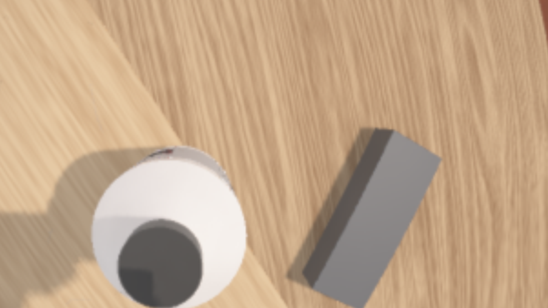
The distance separating the block seen at (370, 217) and the bottle seen at (164, 244) is roughly one hundred fifty-nine millimetres.
The image puts the block seen at (370, 217) at a depth of two hundred ninety millimetres.
A string stretched from the spot at pixel (423, 97) to the spot at pixel (546, 148) would measure one hundred fourteen millimetres.
For the bottle seen at (164, 244) versus the spot at pixel (546, 90), closer to the camera is the bottle seen at (164, 244).
From the viewpoint of this photo, the spot at pixel (170, 205) is one hundred eighty-four millimetres away.
Looking through the camera, the spot at pixel (488, 161) is about three hundred thirty-five millimetres away.
Looking through the camera, the spot at pixel (423, 97) is about three hundred twenty-four millimetres away.
In this image, the depth of the spot at pixel (372, 306) is roughly three hundred thirty millimetres.
